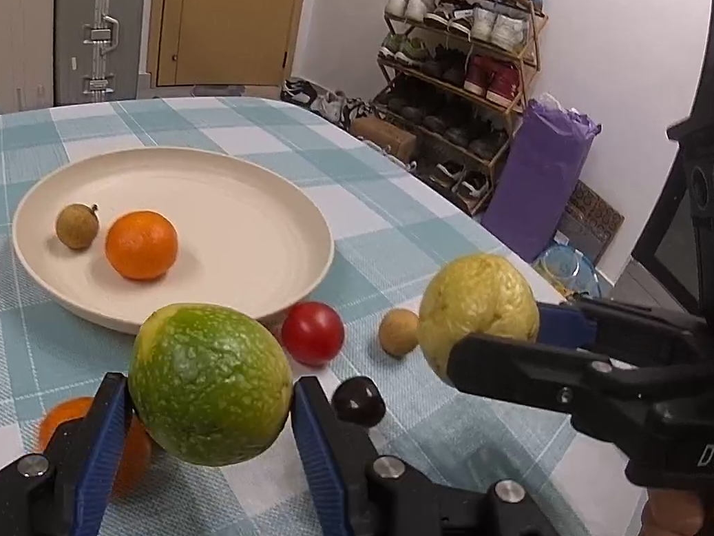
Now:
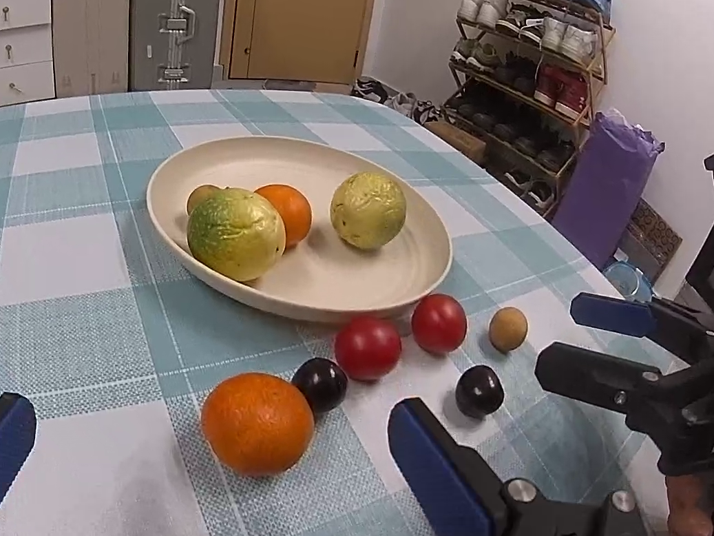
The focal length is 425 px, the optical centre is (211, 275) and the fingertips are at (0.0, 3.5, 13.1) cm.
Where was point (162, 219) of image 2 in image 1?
[27, 243]
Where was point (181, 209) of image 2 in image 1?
[51, 230]
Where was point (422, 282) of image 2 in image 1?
[297, 289]
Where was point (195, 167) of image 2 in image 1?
[69, 186]
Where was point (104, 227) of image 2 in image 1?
out of view
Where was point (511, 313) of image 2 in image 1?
[402, 316]
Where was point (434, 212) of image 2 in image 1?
[319, 212]
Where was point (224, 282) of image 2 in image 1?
[76, 306]
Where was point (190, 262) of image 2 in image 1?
[43, 286]
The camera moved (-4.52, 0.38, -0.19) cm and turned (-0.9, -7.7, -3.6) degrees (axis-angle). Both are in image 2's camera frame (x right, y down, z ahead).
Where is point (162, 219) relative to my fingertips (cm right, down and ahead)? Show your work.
In image 1: (27, 243)
Lens distortion: too large to triangulate
Depth by eye ≈ 25.3 cm
Right of the camera = (x - centre x) * depth / focal length = (162 - 211) * 25.3 / 425 = -2.9 cm
Down from the camera = (y - centre y) * depth / focal length = (219 - 275) * 25.3 / 425 = -3.3 cm
From the fingertips = (right, down, depth) - fingertips = (-2.9, -3.3, 25.3) - (0.0, 3.5, 13.1) = (-2.9, -6.8, 12.2) cm
Between the fingers? no
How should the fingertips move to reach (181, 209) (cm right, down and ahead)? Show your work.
In image 1: (51, 230)
Lens distortion: too large to triangulate
Depth by eye ≈ 27.8 cm
Right of the camera = (x - centre x) * depth / focal length = (181 - 211) * 27.8 / 425 = -2.0 cm
Down from the camera = (y - centre y) * depth / focal length = (209 - 275) * 27.8 / 425 = -4.3 cm
From the fingertips = (right, down, depth) - fingertips = (-2.0, -4.3, 27.8) - (0.0, 3.5, 13.1) = (-2.0, -7.8, 14.7) cm
Between the fingers? no
